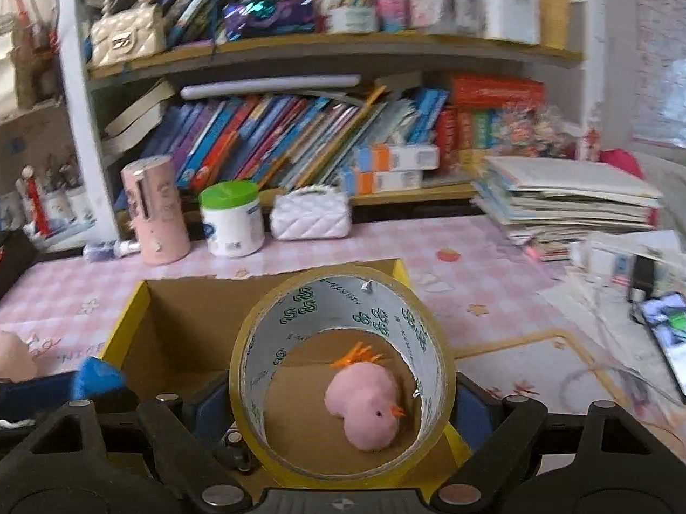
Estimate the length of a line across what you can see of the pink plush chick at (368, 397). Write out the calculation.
Actual span ≈ 5.5 cm
Edge pixels: (340, 417), (395, 380)
Apparent span = √((395 − 340)² + (417 − 380)²) = 66 px
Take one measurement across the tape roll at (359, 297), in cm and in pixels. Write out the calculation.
Actual span ≈ 6.8 cm
Edge pixels: (230, 379), (455, 373)
Apparent span = √((455 − 230)² + (379 − 373)²) = 225 px
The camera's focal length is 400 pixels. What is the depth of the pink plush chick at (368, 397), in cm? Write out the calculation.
Distance from the camera = focal length × actual span / apparent span = 400 × 5.5 / 66 = 33.3 cm
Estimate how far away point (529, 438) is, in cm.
7.1
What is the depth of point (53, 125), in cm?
77.6
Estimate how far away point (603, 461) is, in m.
0.058
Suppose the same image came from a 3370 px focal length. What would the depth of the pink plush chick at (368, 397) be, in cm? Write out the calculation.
Distance from the camera = focal length × actual span / apparent span = 3370 × 5.5 / 66 = 280.8 cm
